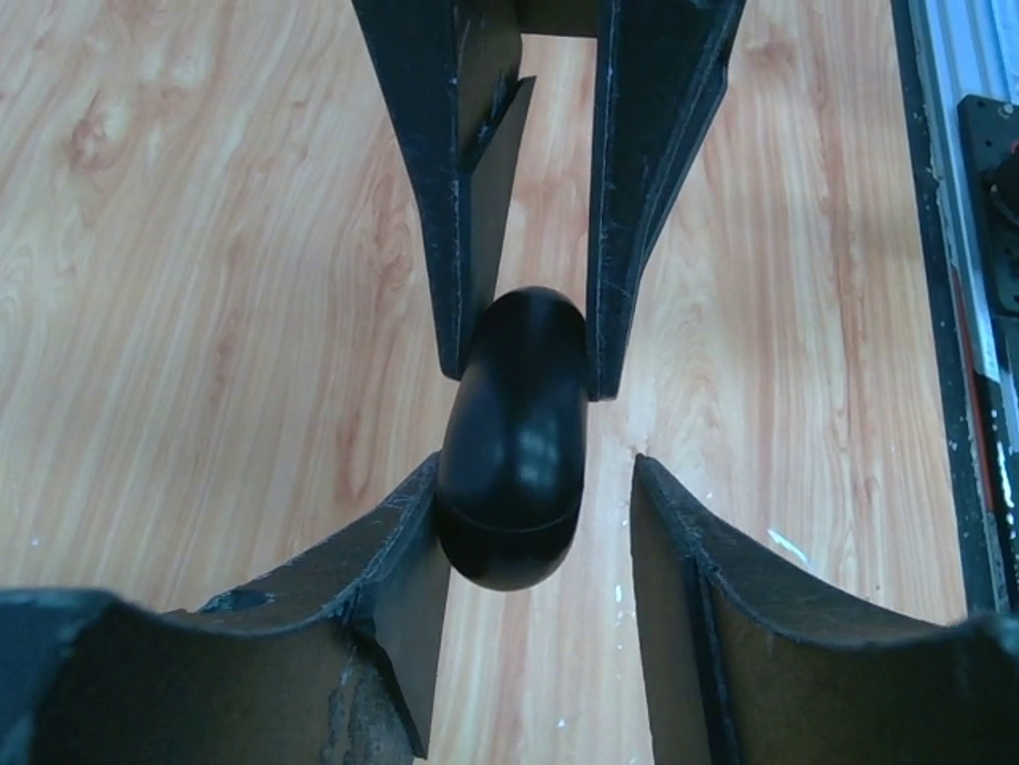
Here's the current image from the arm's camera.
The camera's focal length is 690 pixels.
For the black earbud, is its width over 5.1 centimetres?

no

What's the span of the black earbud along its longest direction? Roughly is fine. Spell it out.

six centimetres

